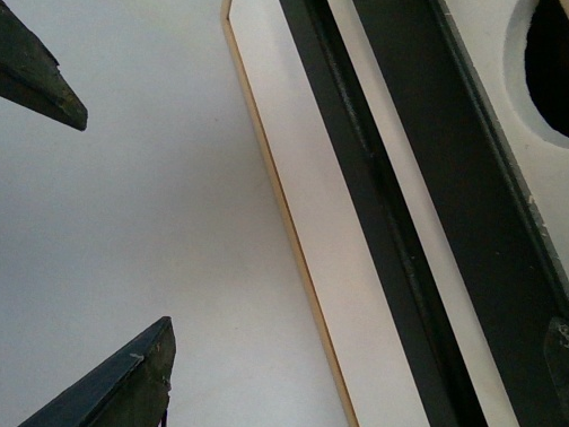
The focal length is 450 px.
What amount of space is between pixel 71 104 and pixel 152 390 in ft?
0.236

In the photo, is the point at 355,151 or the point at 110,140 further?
the point at 110,140

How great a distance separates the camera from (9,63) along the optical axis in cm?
10.0

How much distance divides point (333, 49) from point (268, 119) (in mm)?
165

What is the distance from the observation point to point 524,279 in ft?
0.341

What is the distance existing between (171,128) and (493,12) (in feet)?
0.712

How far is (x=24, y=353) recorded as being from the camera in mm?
224

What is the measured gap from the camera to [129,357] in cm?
8.4

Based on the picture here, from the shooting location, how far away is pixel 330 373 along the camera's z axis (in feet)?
0.857

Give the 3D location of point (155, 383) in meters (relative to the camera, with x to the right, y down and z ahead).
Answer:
(-0.025, 0.033, 0.089)

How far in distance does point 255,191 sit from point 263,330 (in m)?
0.087

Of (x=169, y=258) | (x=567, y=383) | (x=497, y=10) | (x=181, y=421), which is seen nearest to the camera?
(x=567, y=383)

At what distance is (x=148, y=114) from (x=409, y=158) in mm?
205

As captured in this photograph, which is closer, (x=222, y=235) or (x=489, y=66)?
(x=489, y=66)

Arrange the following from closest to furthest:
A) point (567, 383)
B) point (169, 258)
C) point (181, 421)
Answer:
point (567, 383) → point (181, 421) → point (169, 258)

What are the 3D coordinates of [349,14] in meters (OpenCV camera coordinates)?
(0.020, -0.061, 0.137)

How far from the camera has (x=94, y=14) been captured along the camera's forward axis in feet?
0.986

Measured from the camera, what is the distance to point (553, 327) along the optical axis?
94 mm

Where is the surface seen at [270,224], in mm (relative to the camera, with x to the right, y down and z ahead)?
(-9, 7, 284)

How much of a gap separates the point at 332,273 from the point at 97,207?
0.449ft

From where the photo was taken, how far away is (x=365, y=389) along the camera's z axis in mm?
222

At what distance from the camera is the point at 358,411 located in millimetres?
235

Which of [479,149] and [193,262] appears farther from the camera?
[193,262]
